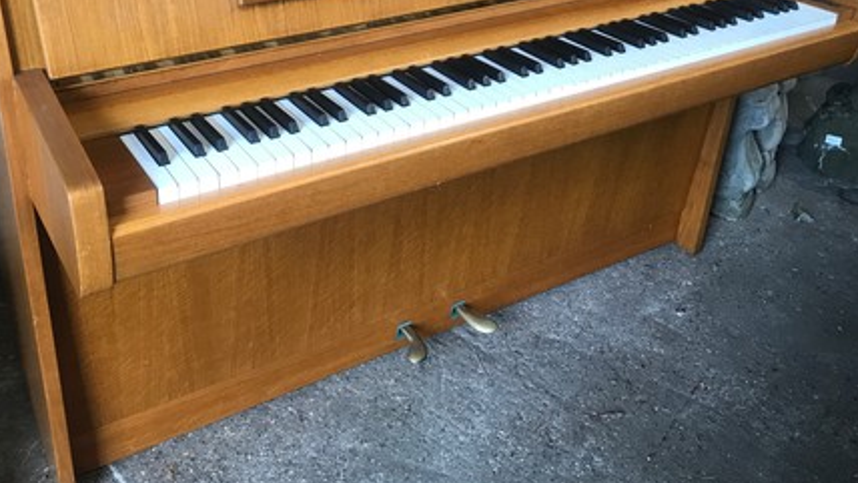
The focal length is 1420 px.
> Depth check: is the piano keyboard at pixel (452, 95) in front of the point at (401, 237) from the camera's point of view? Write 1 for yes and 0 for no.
1
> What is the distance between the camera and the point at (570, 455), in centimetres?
267.9
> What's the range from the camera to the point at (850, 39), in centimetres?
268.5
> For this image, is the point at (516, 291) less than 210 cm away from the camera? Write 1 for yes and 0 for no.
0
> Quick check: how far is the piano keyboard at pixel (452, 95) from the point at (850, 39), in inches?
35.3
